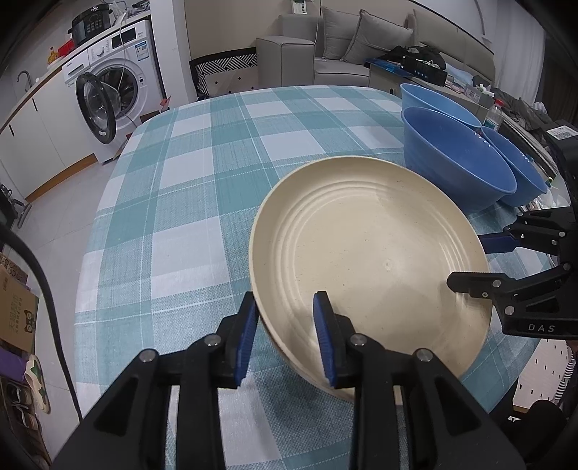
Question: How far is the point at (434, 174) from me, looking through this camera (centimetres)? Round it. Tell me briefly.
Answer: From where the picture was taken, the point at (434, 174) is about 18 cm away.

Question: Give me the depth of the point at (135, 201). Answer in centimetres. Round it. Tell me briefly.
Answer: From where the picture was taken, the point at (135, 201) is about 24 cm away.

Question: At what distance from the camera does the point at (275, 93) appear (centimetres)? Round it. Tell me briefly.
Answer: The range from the camera to the point at (275, 93) is 44 cm.

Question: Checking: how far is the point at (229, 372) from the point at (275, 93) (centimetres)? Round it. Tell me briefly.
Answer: Measured in 3D, the distance from the point at (229, 372) to the point at (275, 93) is 54 cm.

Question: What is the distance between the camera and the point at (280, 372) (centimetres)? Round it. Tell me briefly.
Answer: The camera sees the point at (280, 372) at a depth of 14 cm.

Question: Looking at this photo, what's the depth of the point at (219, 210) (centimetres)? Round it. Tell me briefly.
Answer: The camera is separated from the point at (219, 210) by 22 cm.

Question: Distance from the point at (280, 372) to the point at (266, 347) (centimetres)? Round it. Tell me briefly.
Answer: Between the point at (266, 347) and the point at (280, 372), the distance is 2 cm.

